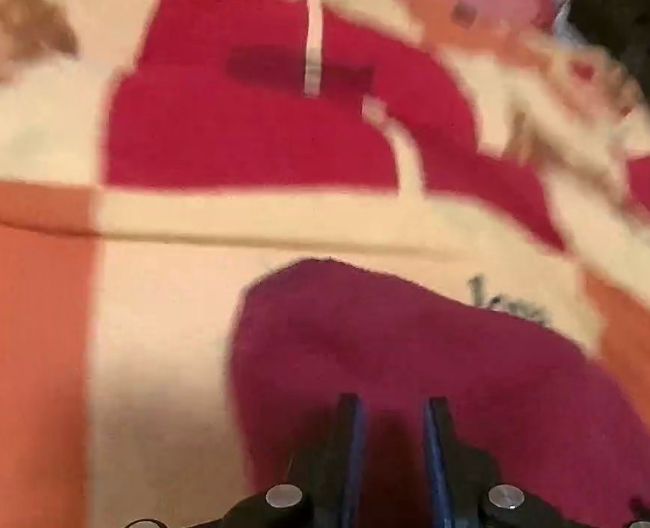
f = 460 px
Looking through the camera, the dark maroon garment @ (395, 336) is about 16 cm away.
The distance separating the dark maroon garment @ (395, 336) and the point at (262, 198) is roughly 8 cm.
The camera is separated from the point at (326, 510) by 7 cm.
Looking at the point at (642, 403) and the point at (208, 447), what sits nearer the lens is the point at (208, 447).
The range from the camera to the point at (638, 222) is 39 cm.
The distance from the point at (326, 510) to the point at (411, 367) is 8 cm.
